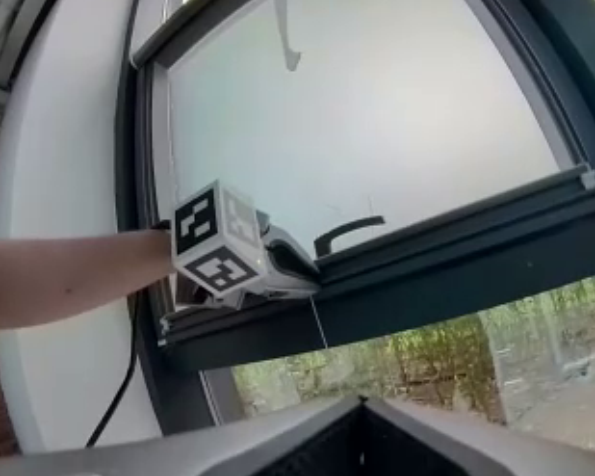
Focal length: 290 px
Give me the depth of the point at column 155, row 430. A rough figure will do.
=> 21 in
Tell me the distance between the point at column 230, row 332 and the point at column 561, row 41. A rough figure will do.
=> 26 in
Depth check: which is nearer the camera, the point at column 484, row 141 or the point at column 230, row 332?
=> the point at column 484, row 141
